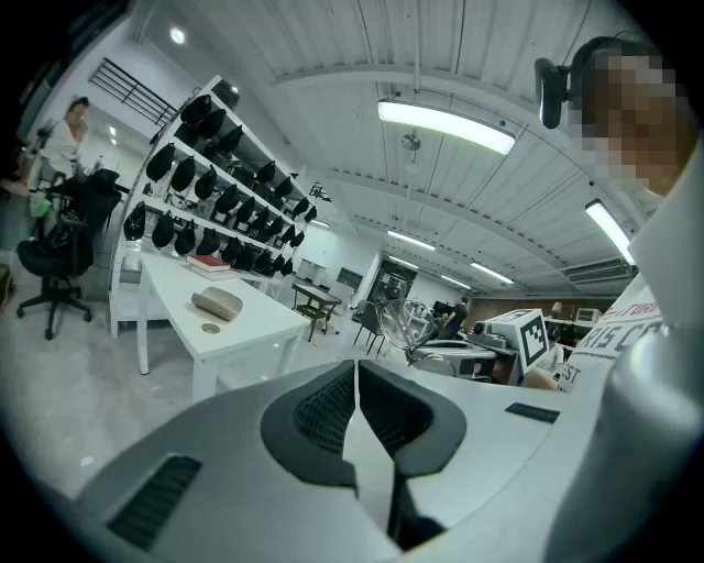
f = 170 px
Prompt: From this vantage point, how far off is the case at 217,304 (metres)? Roughly is fine.
Response: 0.4 metres

Prompt: what's the real distance the surface at 504,273 to the case at 217,304
I need it in metres. Roughly is fine.
Response: 5.6 metres

Prompt: Checking: how far is the surface at 428,212 from my camera right now (metres)? Roughly is fine.
Response: 3.0 metres

